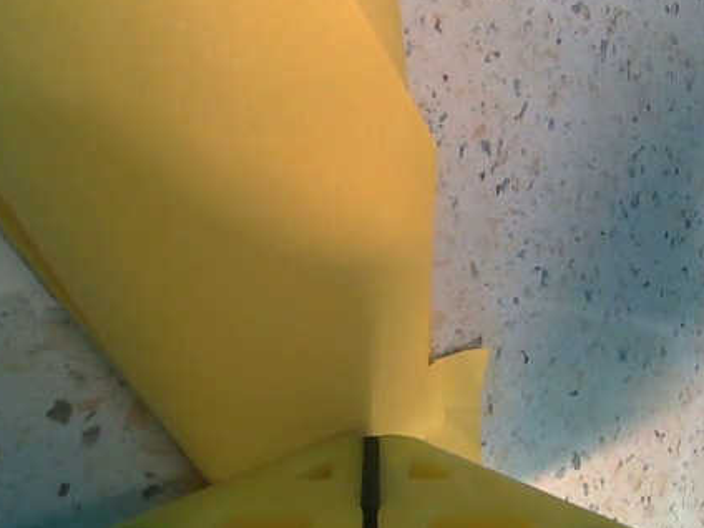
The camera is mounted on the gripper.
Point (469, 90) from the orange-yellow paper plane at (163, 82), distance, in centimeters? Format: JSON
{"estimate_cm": 5.5}

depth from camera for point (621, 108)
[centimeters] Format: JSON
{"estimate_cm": 13.3}

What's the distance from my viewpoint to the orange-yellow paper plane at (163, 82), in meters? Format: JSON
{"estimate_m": 0.062}

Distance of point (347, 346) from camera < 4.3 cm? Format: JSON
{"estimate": false}

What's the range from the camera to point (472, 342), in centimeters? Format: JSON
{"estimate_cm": 11.2}

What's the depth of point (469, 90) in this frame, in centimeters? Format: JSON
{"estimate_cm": 10.2}

